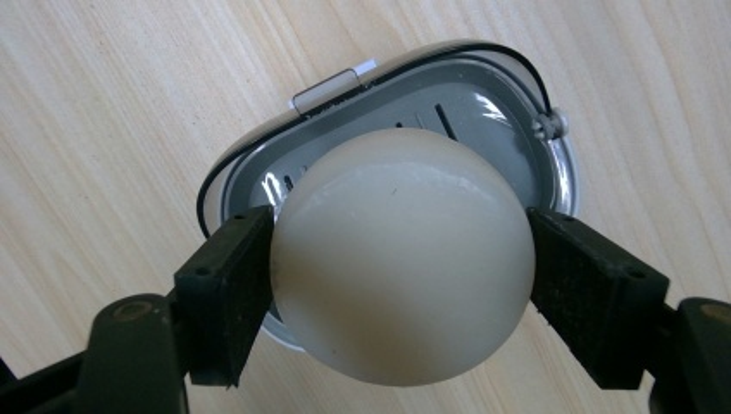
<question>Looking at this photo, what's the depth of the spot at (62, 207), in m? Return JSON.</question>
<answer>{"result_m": 0.189}</answer>
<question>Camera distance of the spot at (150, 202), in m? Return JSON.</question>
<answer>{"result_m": 0.187}</answer>
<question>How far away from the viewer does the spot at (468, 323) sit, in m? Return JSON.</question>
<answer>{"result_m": 0.079}</answer>
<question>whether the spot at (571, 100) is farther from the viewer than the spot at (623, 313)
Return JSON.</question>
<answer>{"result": true}</answer>
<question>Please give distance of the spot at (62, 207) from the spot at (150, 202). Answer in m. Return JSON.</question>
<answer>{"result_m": 0.047}</answer>
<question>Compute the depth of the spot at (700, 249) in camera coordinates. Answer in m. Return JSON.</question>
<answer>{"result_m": 0.179}</answer>
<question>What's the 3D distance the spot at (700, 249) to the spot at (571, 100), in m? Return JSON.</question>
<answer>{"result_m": 0.097}</answer>
